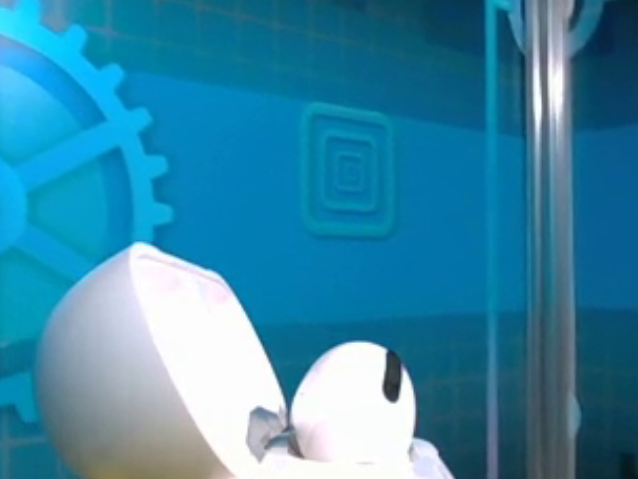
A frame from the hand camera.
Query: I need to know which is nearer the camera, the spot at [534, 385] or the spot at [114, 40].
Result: the spot at [114, 40]
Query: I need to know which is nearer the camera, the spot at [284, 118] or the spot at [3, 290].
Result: the spot at [3, 290]
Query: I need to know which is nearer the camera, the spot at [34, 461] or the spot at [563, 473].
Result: the spot at [34, 461]
